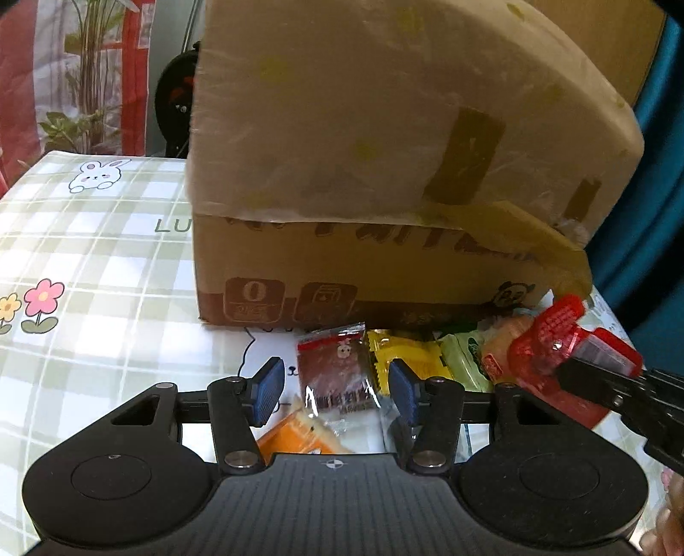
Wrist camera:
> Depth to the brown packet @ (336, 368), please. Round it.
Depth: 8 inches.
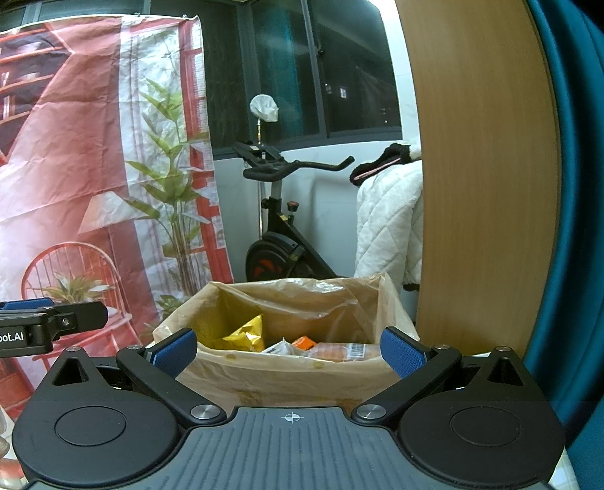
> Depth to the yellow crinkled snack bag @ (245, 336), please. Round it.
Depth: 17 inches.
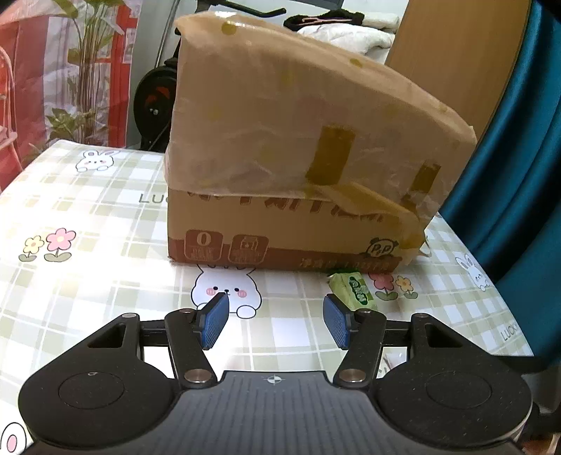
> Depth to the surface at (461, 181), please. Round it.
Depth: 23 inches.
